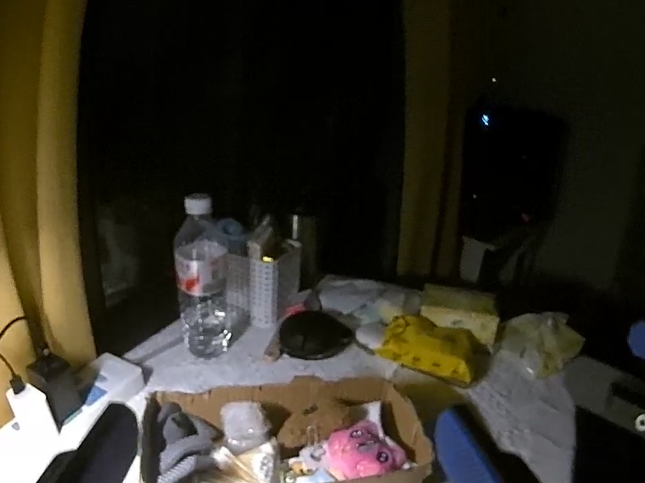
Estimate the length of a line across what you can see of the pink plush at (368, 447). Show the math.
Real size ≈ 6.6 cm
Endpoints: (326, 455), (394, 443)
Size in pixels = √((394 − 326)² + (455 − 443)²) = 69 px
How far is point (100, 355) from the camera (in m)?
0.57
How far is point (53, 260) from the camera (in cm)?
38.5
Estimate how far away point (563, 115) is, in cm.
158.6
